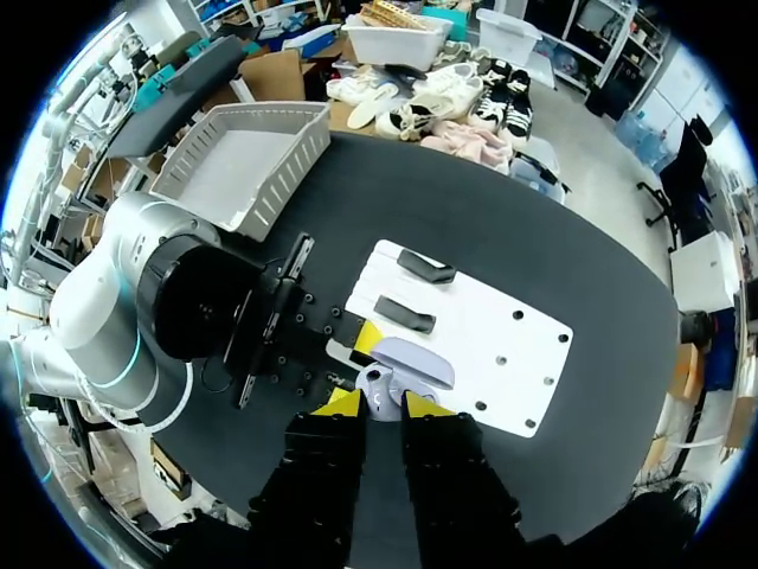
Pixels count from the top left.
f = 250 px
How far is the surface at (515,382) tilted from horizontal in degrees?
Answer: 0°
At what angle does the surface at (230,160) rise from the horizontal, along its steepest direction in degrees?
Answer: 1°
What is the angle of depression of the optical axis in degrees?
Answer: 75°
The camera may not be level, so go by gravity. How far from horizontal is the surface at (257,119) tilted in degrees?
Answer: 84°
